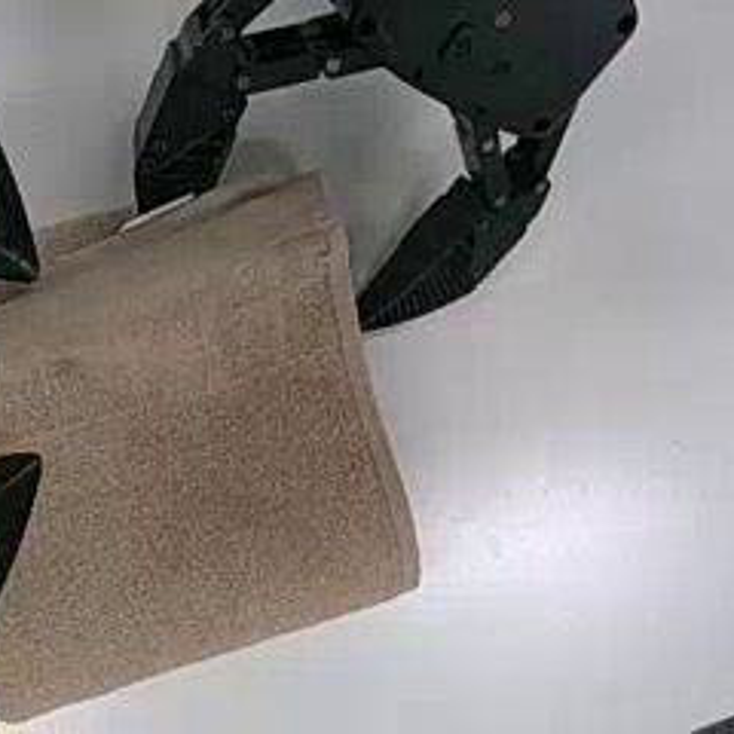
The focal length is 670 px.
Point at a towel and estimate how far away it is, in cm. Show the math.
Pixel: (194, 472)
Edge pixels: (75, 248), (188, 661)
Size in the image = sqrt((188 - 75)^2 + (661 - 248)^2) = 428 px
Real size: about 16.7 cm
Depth = focal length * real size / size in the image = 670 * 16.7 / 428 = 26.1 cm
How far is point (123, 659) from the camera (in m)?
0.258
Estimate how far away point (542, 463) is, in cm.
35.2
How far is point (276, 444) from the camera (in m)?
0.273
